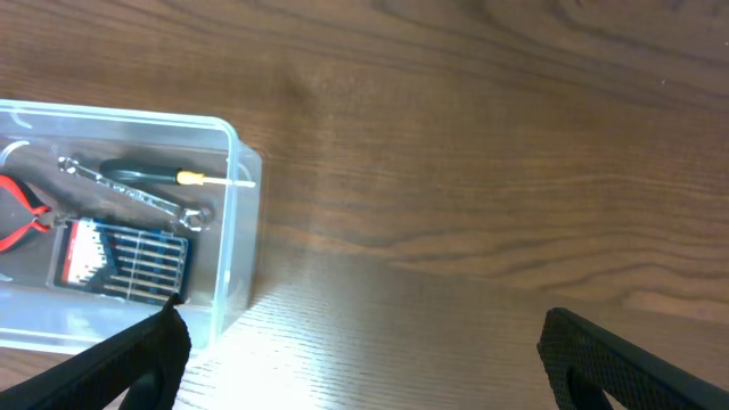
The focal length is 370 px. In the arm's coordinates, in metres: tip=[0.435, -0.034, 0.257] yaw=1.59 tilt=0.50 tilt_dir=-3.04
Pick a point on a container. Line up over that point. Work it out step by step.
Container: pixel (59, 320)
Where the gripper would land: (374, 258)
Gap right in the picture ~ -0.306 m
Gap up in the picture ~ -0.064 m
Picture right, in the arm's axes = (cos(yaw), sin(yaw)) = (cos(1.59), sin(1.59)) = (-0.019, 1.000)
Picture up, in the arm's axes = (-sin(yaw), cos(yaw)) = (-1.000, -0.019)
Move = gap right * picture right + gap up * picture up = -0.306 * (-0.019, 1.000) + (-0.064) * (-1.000, -0.019) = (0.070, -0.305) m
Goal = tip + move = (0.435, -0.034) + (0.070, -0.305) = (0.505, -0.339) m
Length of the move = sqrt(0.070**2 + (-0.305)**2) = 0.313 m
Lined up to begin with (within 0.02 m)? 0.313 >= 0.02, so no
